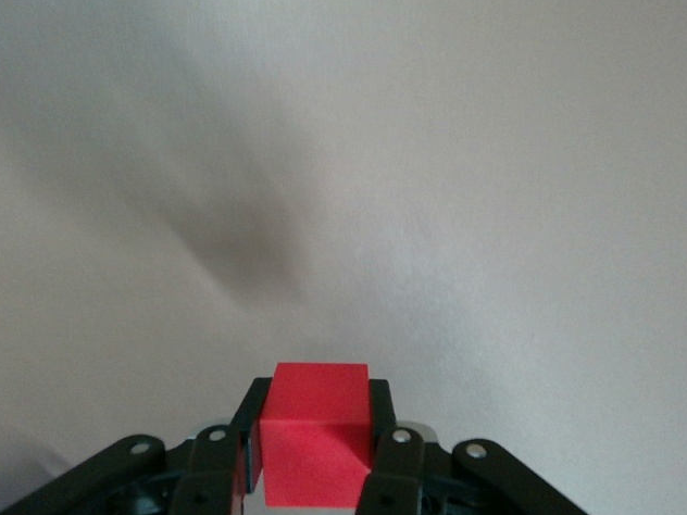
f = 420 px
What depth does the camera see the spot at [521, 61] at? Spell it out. twenty centimetres
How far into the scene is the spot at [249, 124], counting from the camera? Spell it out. twenty centimetres
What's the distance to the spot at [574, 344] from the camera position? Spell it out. twenty-five centimetres
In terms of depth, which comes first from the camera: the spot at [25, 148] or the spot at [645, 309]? the spot at [25, 148]
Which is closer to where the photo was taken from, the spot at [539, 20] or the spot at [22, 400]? the spot at [539, 20]
